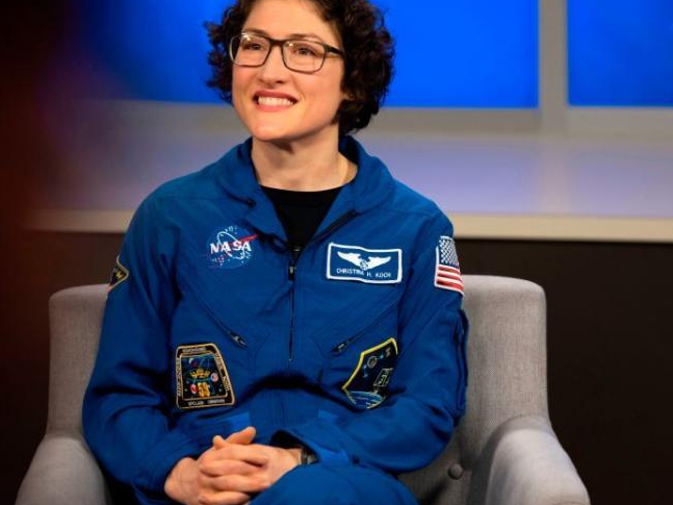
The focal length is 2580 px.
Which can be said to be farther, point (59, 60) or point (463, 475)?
point (463, 475)

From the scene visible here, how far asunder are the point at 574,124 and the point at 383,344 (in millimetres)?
3970

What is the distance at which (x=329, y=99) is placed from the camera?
383cm

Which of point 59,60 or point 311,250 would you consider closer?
point 59,60

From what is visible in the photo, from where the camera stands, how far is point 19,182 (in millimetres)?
1572

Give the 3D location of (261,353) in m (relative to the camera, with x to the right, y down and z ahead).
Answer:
(-0.11, 0.14, 3.63)

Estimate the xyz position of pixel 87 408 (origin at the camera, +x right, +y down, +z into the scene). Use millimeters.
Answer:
(-353, 221, 3666)

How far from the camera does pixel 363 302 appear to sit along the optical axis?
3737 mm

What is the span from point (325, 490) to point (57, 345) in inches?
39.1

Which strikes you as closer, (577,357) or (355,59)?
(355,59)

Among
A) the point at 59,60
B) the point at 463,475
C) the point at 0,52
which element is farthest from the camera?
the point at 463,475

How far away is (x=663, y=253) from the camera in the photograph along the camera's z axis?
509 cm

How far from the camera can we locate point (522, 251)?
5.12 m

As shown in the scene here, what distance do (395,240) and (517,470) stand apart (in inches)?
18.7

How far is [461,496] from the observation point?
3996 mm

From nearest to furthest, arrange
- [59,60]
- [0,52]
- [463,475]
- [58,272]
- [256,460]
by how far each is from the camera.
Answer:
[0,52] → [59,60] → [256,460] → [463,475] → [58,272]

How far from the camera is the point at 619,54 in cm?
762

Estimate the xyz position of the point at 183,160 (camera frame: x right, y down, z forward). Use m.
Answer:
(-0.37, -0.22, 6.29)

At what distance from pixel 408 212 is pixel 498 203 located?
1.45 metres

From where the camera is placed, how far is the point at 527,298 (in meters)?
4.08

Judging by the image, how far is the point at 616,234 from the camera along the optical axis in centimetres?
504

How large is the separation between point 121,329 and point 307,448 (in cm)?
38

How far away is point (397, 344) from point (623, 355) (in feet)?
4.75
